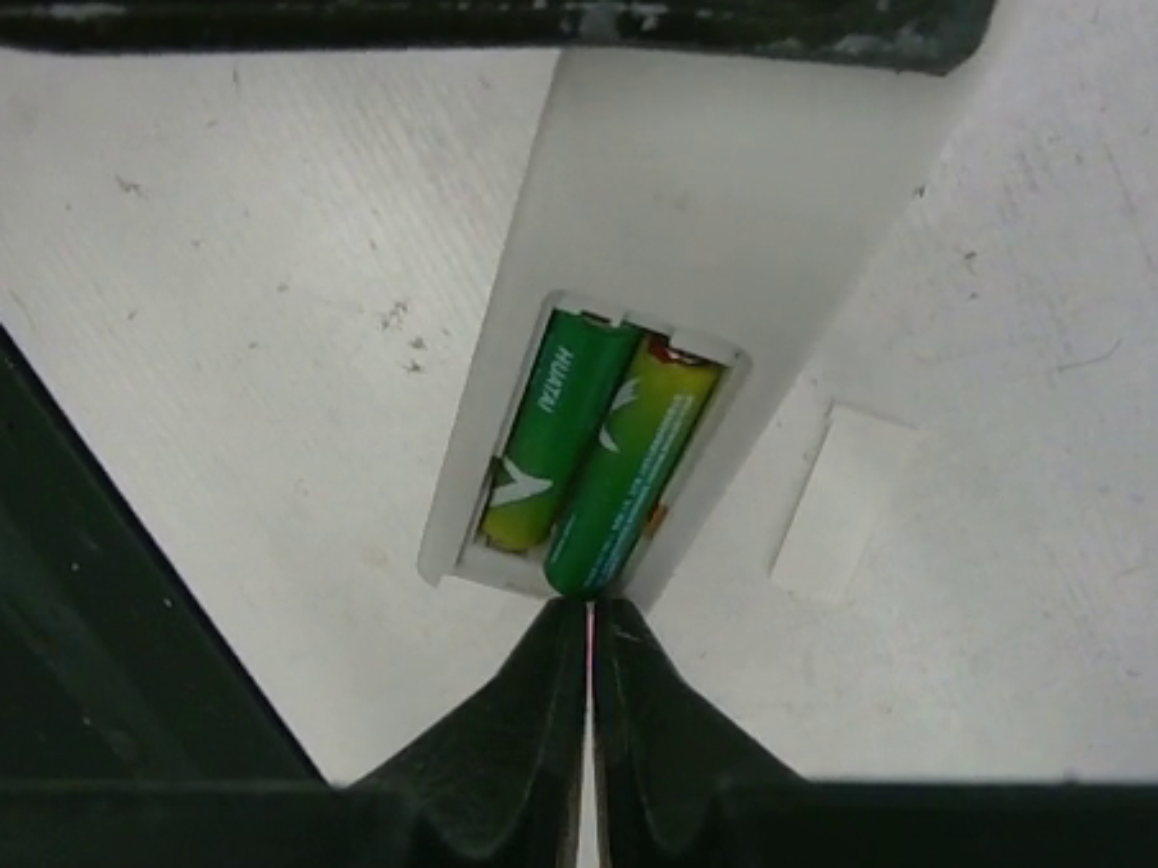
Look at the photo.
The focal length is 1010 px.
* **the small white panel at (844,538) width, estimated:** 0.03 metres
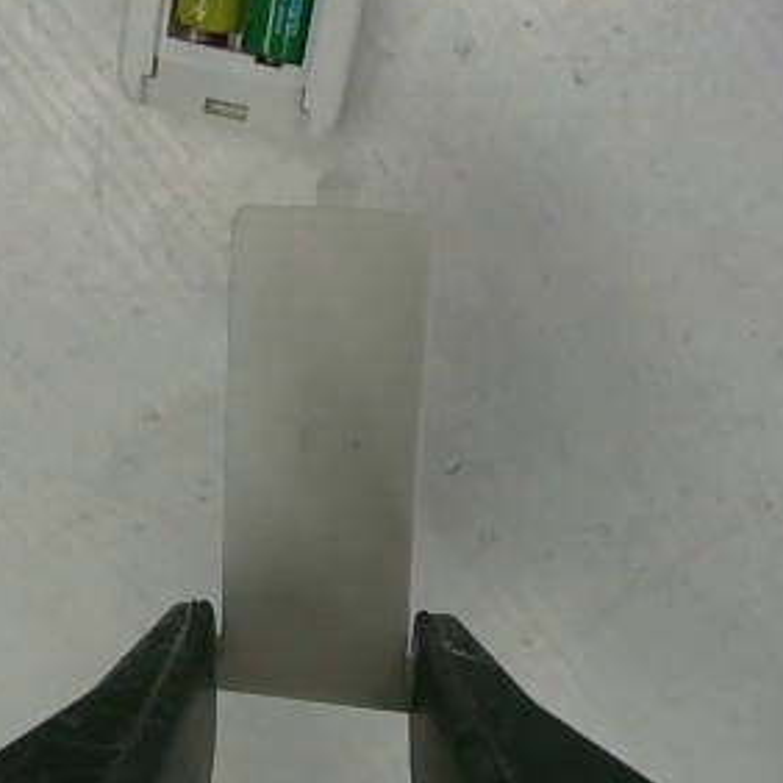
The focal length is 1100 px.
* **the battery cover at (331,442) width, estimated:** 0.02 metres
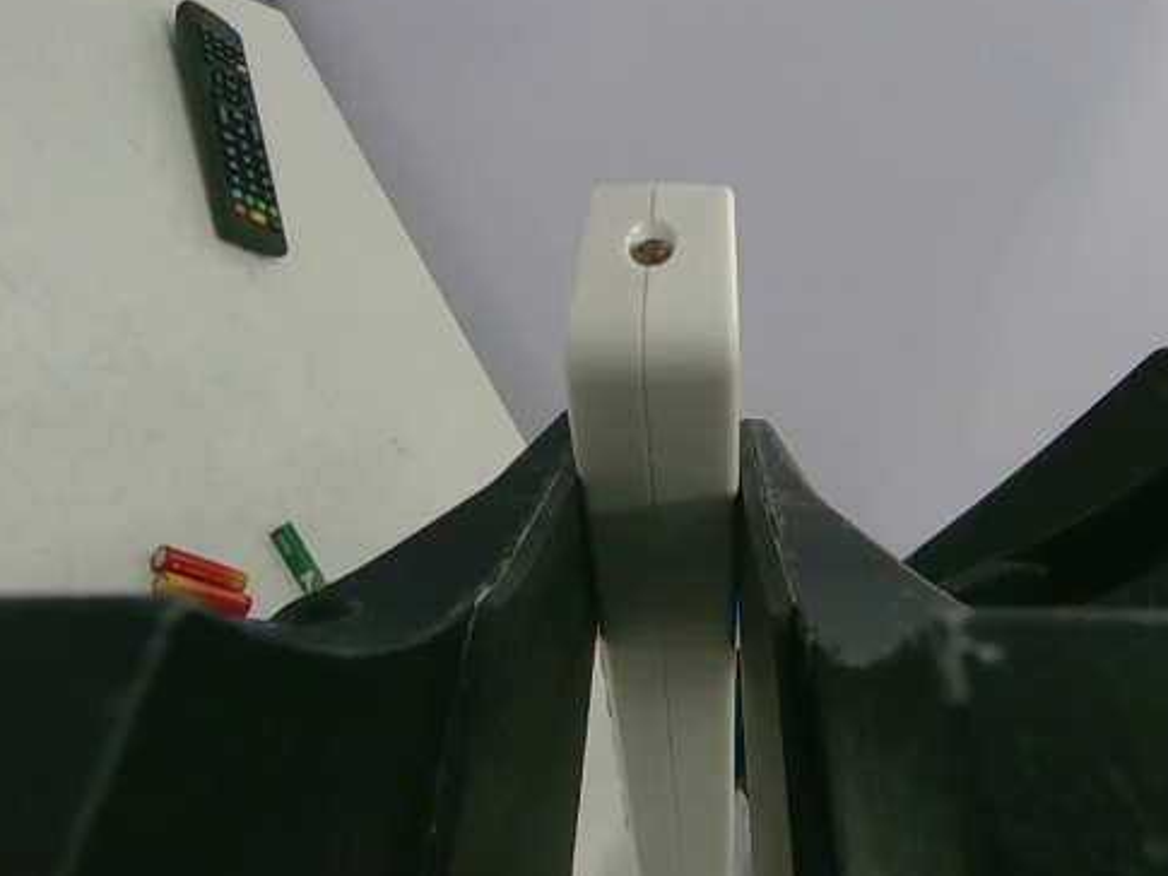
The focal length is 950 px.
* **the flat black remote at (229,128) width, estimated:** 0.04 metres
